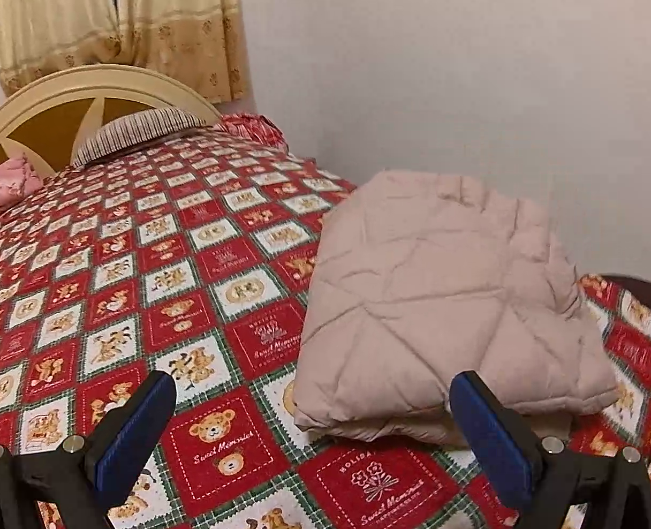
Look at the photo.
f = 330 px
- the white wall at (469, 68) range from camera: 40 inches.
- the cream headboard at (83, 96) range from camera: 44 inches.
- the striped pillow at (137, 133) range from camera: 45 inches.
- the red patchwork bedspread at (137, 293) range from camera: 16 inches.
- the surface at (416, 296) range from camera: 9 inches.
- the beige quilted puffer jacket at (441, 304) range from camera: 9 inches.
